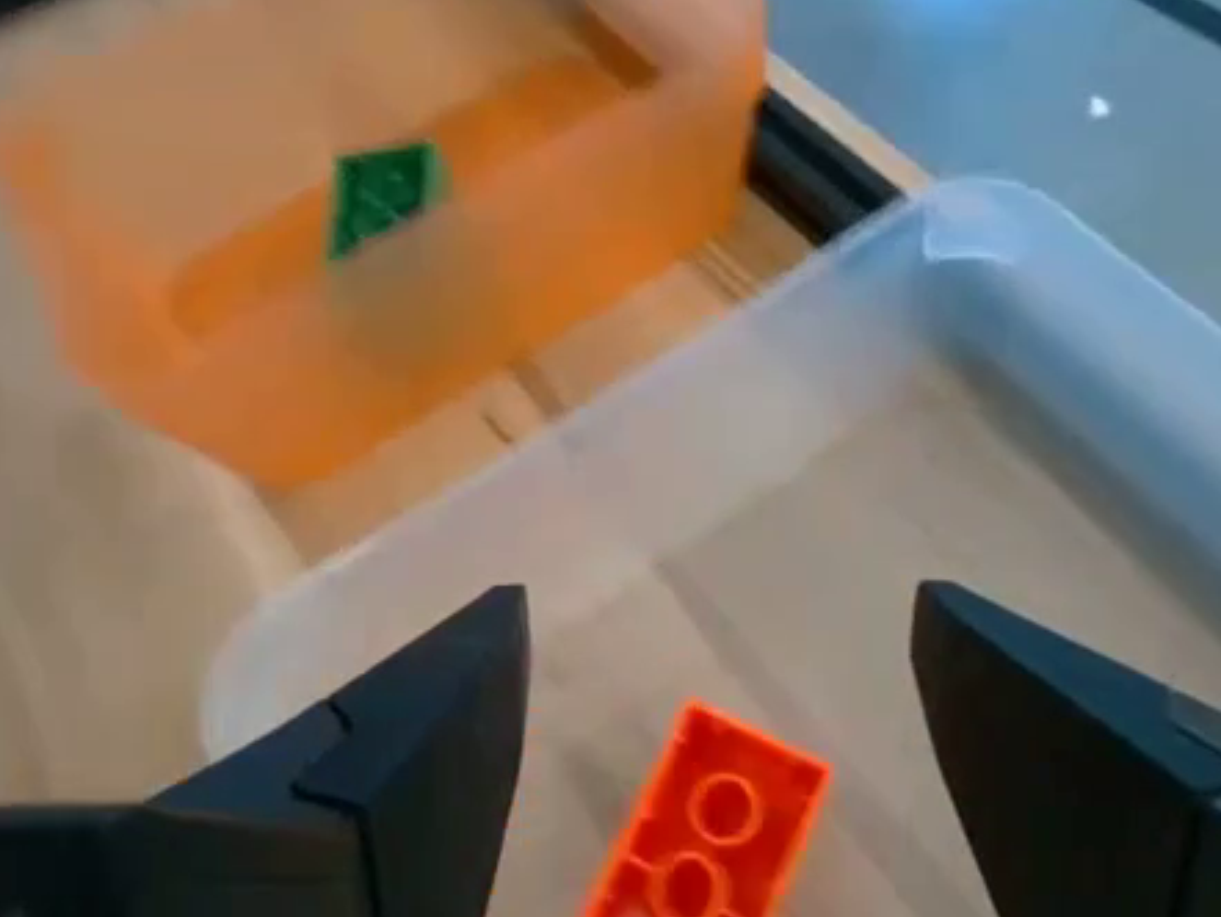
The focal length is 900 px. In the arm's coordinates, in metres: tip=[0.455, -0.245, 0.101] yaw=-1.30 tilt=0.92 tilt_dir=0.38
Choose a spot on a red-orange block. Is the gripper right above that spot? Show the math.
Red-orange block: pixel (686, 838)
Going straight down, the gripper lands at: (756, 768)
Offset right in the image ~ -0.014 m
Offset up in the image ~ -0.013 m
Image right, in the arm's axes = (cos(yaw), sin(yaw)) = (cos(-1.30), sin(-1.30)) = (0.267, -0.964)
Image up, in the arm's axes = (-sin(yaw), cos(yaw)) = (0.964, 0.267)
Move = offset right * image right + offset up * image up = -0.014 * (0.267, -0.964) + (-0.013) * (0.964, 0.267) = (-0.016, 0.010) m
New position = tip + move = (0.455, -0.245) + (-0.016, 0.010) = (0.439, -0.235) m
Distance to move = sqrt((-0.016)**2 + 0.010**2) = 0.019 m
Lined up (within 0.02 m)? 0.019 < 0.02, so yes
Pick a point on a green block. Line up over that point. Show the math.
Green block: pixel (382, 194)
Going straight down, the gripper lands at: (756, 768)
Offset right in the image ~ -0.102 m
Offset up in the image ~ 0.167 m
Image right, in the arm's axes = (cos(yaw), sin(yaw)) = (cos(-1.30), sin(-1.30)) = (0.267, -0.964)
Image up, in the arm's axes = (-sin(yaw), cos(yaw)) = (0.964, 0.267)
Move = offset right * image right + offset up * image up = -0.102 * (0.267, -0.964) + 0.167 * (0.964, 0.267) = (0.134, 0.143) m
New position = tip + move = (0.455, -0.245) + (0.134, 0.143) = (0.589, -0.102) m
Distance to move = sqrt(0.134**2 + 0.143**2) = 0.196 m
Lined up before moving (within 0.02 m)? 0.196 >= 0.02, so no
